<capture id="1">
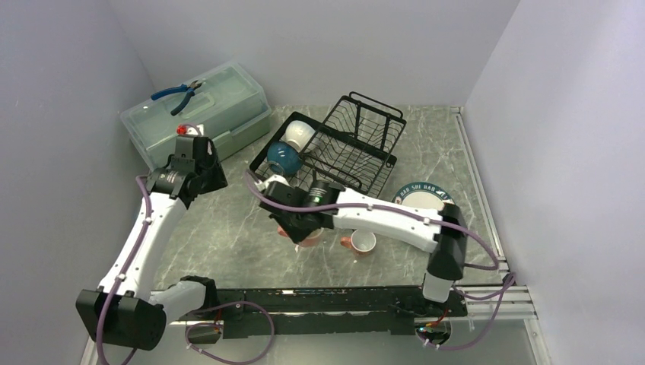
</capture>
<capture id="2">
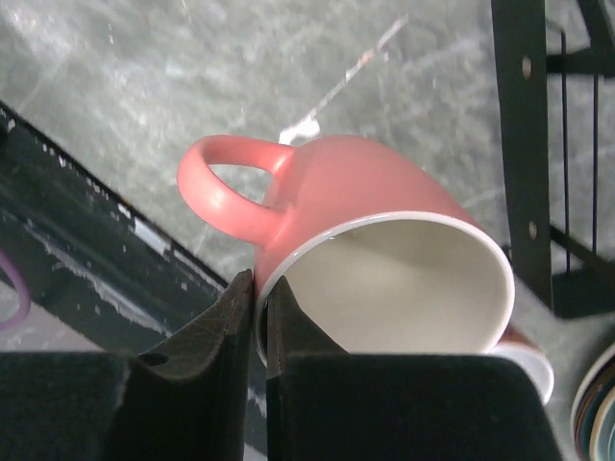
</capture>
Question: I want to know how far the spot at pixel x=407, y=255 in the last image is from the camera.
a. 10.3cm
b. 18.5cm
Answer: b.

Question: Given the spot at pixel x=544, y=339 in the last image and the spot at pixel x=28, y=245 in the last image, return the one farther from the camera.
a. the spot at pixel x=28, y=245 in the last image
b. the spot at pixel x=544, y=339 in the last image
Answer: b.

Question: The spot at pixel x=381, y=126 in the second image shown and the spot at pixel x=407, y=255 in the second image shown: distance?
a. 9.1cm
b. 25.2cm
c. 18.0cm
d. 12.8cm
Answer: d.

